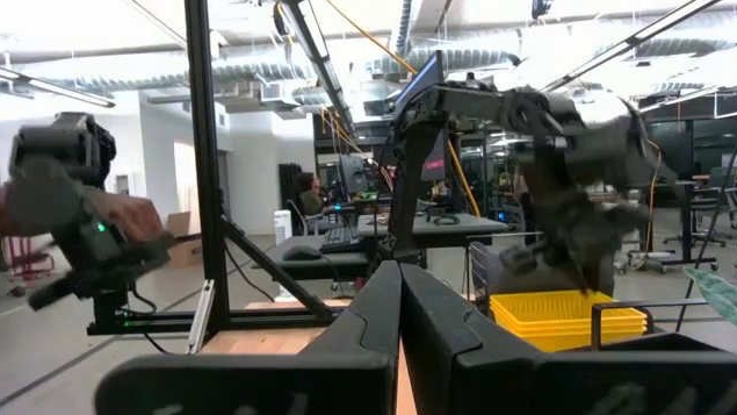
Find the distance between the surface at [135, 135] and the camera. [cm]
461.0 cm
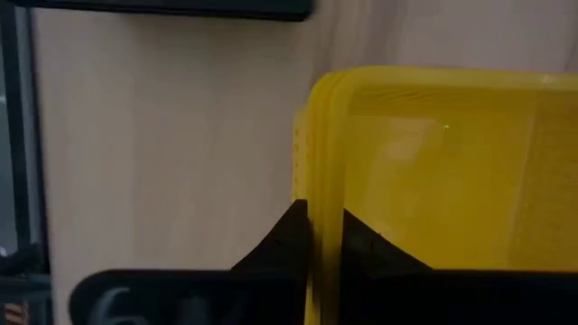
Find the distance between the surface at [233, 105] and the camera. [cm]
21.2 cm
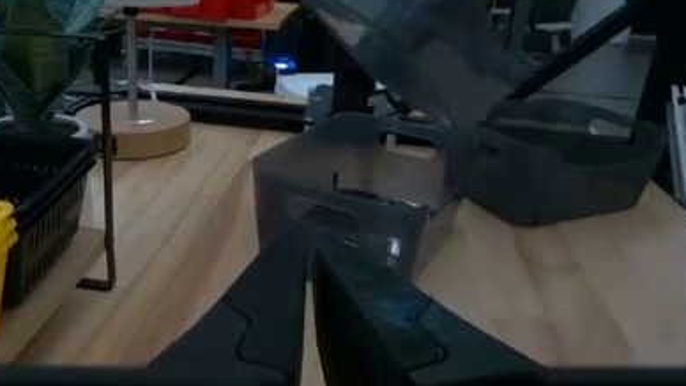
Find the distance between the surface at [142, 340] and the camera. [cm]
35.6 cm
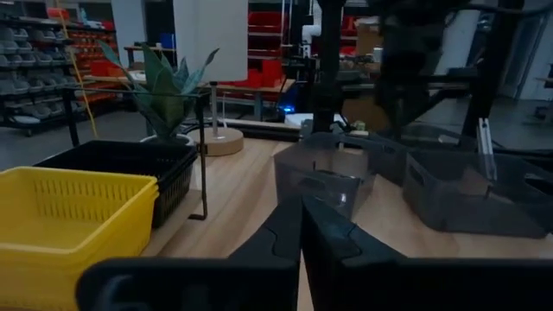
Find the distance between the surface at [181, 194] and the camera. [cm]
36.6 cm
